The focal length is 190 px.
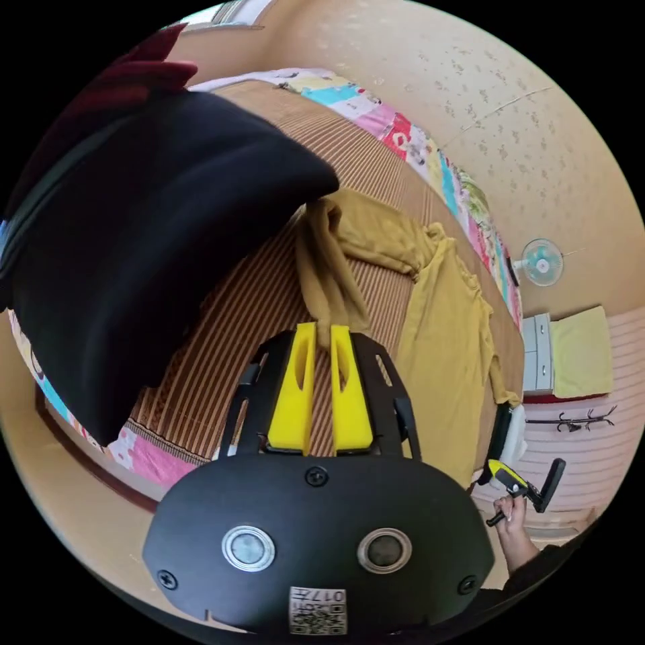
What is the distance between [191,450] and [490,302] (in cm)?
88.7

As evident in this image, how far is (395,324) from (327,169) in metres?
0.215

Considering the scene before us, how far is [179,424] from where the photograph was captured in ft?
0.454

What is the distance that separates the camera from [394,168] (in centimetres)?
34.9

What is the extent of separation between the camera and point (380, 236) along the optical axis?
26.9 cm

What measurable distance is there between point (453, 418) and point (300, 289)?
39.2 cm

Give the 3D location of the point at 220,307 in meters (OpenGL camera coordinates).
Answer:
(-0.104, 0.022, -0.168)

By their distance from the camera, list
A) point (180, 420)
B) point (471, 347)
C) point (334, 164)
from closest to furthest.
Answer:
1. point (180, 420)
2. point (334, 164)
3. point (471, 347)

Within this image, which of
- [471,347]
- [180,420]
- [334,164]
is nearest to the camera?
[180,420]

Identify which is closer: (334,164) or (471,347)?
(334,164)

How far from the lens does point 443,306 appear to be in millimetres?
333

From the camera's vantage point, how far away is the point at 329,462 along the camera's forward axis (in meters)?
0.049

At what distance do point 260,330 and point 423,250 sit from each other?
12.94 inches

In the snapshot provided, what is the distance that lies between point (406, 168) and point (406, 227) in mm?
278

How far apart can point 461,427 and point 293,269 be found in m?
0.475

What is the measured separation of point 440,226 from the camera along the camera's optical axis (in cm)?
37.0

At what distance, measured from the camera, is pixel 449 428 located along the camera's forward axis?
1.020ft

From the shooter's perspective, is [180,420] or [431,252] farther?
[431,252]

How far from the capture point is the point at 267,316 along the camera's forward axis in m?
0.188

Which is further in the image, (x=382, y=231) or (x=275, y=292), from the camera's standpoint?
(x=382, y=231)

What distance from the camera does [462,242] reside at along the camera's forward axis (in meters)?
0.478

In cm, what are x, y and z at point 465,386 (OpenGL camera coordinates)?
(31.7, -13.1, -35.2)

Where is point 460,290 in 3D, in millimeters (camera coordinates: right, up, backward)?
(329, 95, -390)
